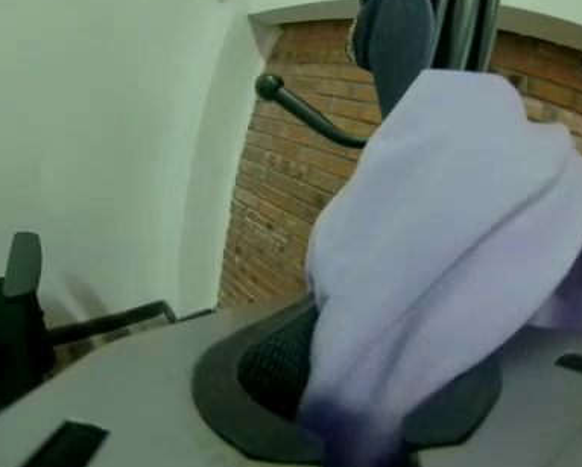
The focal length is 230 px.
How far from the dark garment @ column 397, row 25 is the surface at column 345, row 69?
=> roughly 584 mm
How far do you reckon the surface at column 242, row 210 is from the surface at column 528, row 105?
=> Close to 996 mm.
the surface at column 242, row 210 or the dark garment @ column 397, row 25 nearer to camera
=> The dark garment @ column 397, row 25 is nearer the lens.
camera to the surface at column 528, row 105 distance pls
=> It's 296 mm away.
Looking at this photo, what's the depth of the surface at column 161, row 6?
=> Maybe 514 mm.
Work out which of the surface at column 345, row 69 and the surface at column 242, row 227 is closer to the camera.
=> The surface at column 345, row 69 is in front.
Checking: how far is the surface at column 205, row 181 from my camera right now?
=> The surface at column 205, row 181 sits about 877 mm away.
